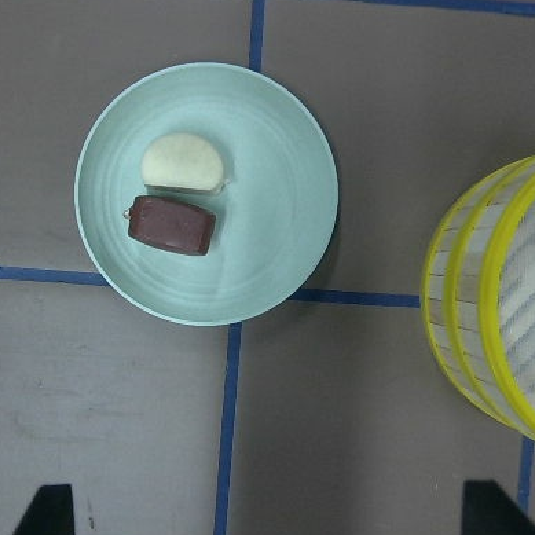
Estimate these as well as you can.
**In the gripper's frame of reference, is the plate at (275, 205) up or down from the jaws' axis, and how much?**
up: 7.1 centimetres

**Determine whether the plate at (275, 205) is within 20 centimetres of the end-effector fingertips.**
no

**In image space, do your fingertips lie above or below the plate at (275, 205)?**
below

